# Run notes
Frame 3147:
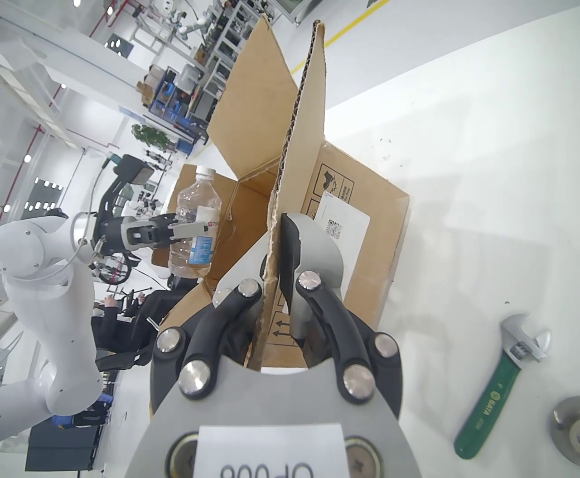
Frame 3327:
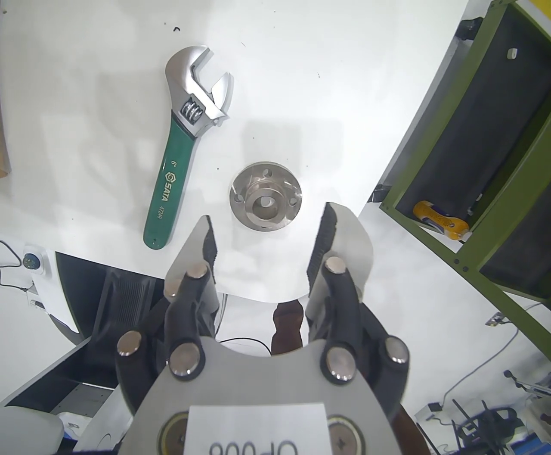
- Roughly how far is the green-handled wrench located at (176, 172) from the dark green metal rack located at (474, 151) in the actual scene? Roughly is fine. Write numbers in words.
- ninety centimetres
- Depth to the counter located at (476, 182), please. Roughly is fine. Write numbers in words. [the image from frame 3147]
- twenty-six centimetres
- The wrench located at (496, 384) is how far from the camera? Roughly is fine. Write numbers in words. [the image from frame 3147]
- nineteen centimetres
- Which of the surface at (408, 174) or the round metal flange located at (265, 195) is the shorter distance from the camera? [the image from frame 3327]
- the round metal flange located at (265, 195)
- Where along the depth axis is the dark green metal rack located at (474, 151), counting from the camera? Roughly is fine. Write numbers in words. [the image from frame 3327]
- sixty-two centimetres
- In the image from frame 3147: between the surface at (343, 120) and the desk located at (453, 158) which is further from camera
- the surface at (343, 120)
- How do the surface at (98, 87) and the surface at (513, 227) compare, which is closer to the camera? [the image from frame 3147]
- the surface at (513, 227)
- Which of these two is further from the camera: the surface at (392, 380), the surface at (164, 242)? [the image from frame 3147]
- the surface at (164, 242)
